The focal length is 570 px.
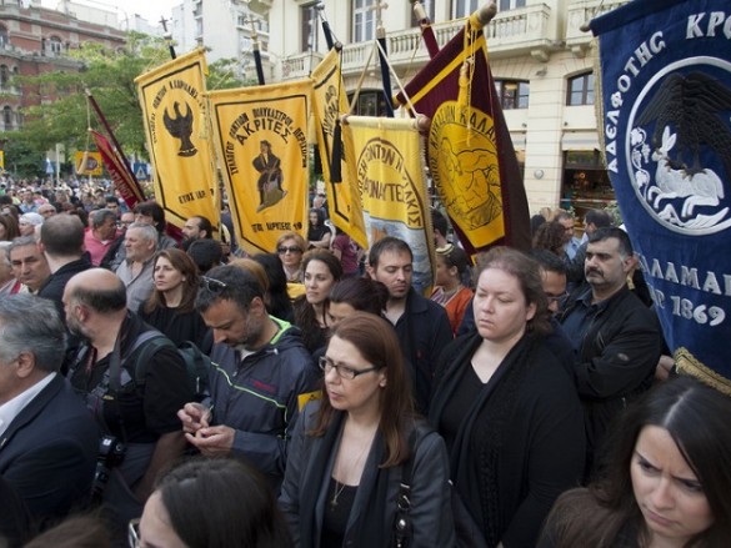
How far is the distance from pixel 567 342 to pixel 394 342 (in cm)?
90

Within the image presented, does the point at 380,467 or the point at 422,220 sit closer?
the point at 380,467

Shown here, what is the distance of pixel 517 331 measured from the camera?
248 cm

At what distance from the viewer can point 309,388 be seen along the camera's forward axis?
9.16 ft

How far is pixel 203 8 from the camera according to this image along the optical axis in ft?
128

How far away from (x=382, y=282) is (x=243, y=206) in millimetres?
2851

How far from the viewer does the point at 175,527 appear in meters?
1.53

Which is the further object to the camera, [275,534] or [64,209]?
[64,209]

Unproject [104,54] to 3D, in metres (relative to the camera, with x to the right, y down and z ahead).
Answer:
(-11.11, -9.37, 24.55)

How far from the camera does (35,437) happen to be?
89.7 inches

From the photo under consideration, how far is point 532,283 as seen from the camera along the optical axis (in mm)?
2522

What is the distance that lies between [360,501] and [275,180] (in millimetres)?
4259

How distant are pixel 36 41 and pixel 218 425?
7068 centimetres

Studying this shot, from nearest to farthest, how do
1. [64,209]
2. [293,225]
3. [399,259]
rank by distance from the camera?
[399,259] → [293,225] → [64,209]

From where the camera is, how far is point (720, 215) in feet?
5.78

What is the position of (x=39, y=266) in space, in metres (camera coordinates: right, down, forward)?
(-2.63, -0.06, 4.67)

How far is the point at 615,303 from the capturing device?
3.24 m

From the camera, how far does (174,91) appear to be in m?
6.67

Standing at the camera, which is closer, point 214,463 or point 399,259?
point 214,463

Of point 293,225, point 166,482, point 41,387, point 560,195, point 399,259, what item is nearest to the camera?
point 166,482

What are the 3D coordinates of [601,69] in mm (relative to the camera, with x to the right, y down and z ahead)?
(882, -764, 2105)

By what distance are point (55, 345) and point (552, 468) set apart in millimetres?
2214

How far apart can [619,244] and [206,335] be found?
2772 mm
